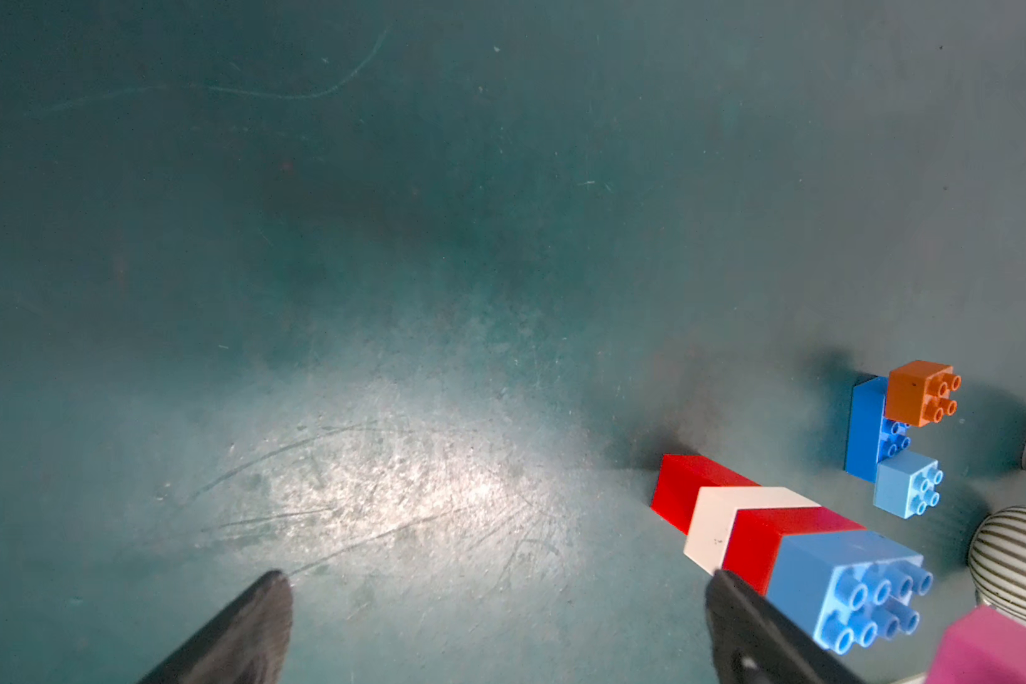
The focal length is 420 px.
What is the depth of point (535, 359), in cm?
18.7
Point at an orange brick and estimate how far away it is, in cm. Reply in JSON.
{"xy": [923, 382], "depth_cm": 25.6}
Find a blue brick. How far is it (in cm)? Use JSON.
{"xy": [848, 577], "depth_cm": 14.6}
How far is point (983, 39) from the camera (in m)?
0.269
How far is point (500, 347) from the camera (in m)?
0.179
